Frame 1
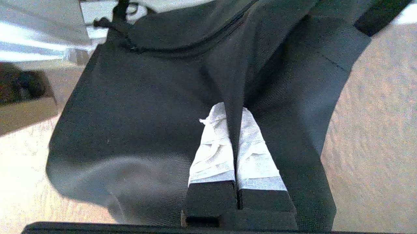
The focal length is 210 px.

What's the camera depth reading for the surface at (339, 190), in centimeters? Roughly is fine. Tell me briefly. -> Its depth is about 65cm.
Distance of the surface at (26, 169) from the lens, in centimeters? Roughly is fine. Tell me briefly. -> Looks like 46cm.
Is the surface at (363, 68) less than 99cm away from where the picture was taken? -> Yes.
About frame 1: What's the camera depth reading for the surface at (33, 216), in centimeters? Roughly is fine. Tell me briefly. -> Around 48cm.
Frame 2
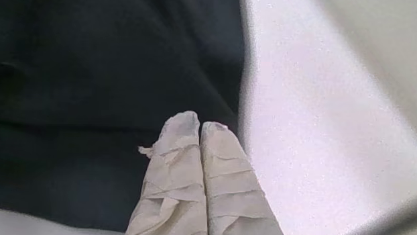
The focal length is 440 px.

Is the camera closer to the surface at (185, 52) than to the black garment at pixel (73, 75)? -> No.
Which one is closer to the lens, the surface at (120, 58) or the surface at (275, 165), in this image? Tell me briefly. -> Should be the surface at (120, 58).
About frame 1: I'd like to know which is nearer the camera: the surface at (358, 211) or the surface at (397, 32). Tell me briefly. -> The surface at (397, 32) is closer to the camera.
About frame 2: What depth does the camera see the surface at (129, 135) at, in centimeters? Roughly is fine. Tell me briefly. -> It's about 35cm away.
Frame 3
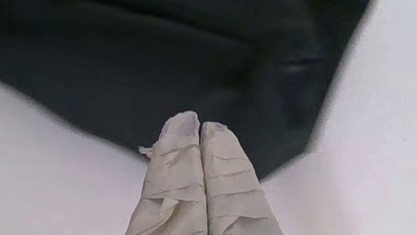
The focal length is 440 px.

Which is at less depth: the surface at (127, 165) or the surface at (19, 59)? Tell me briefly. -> the surface at (19, 59)
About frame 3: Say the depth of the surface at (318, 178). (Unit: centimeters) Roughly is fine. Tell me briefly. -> 36cm, roughly.
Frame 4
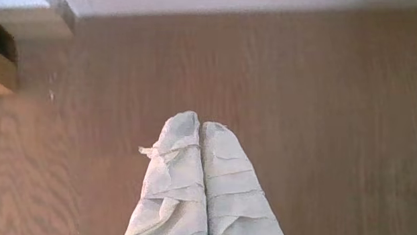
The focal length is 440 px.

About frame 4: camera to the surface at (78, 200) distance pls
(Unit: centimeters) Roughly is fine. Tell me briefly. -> It's 59cm away.
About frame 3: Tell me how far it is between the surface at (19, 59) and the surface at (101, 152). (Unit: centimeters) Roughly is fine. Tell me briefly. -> About 9cm.
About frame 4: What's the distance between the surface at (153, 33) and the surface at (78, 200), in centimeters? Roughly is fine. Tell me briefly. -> Straight line: 26cm.
